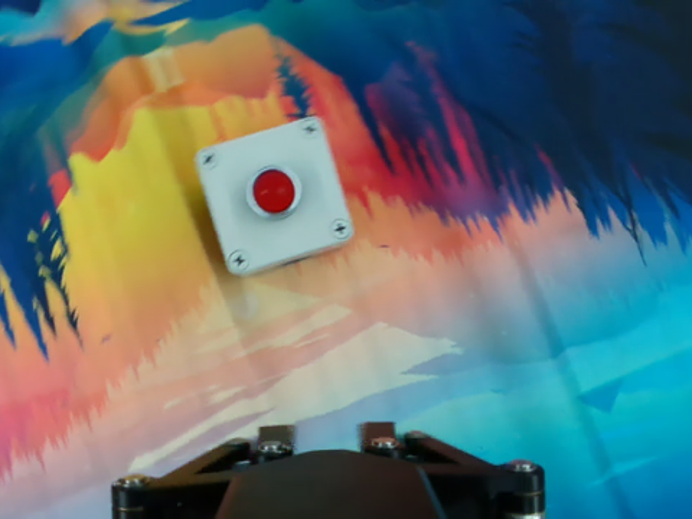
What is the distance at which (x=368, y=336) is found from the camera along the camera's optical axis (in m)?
0.451

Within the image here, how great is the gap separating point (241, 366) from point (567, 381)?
226mm

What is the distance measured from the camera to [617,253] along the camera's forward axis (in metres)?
0.463

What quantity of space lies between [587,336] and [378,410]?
0.155m

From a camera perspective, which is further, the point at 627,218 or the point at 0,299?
the point at 627,218

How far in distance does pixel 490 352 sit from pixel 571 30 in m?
0.236

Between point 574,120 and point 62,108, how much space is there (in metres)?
0.356

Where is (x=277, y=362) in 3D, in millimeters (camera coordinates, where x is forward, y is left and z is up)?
(445, 47, -71)

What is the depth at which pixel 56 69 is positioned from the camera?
0.446 meters

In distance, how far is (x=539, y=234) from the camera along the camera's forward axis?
460 mm

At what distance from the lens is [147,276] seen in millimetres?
443

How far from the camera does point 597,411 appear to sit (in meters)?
0.457

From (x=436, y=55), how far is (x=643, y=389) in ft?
0.904

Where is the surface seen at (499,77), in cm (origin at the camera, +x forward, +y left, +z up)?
(46.5, -10.8, 12.9)

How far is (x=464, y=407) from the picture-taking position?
45.1cm

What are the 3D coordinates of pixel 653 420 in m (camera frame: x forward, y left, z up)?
(0.459, -0.214, -0.112)

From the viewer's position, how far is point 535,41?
0.469m

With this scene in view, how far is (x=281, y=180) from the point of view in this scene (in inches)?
14.18

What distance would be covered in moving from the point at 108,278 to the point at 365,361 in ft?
0.605
